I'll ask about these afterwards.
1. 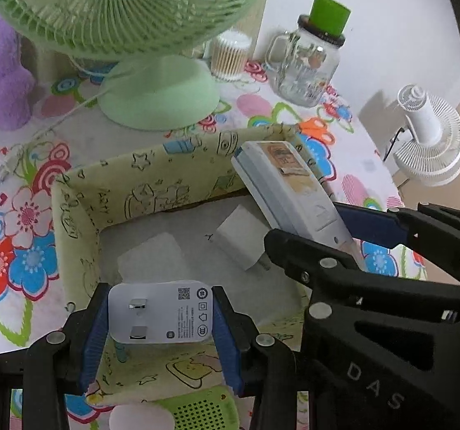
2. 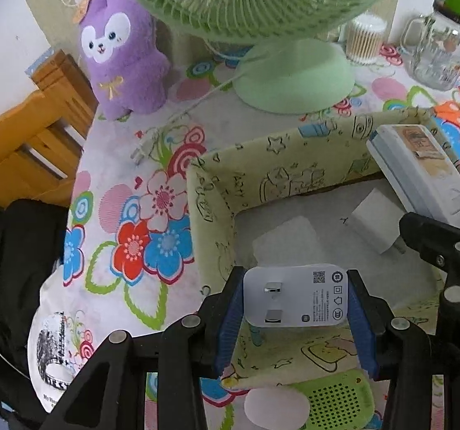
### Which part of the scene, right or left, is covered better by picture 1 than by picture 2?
Right

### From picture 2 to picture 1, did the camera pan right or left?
Right

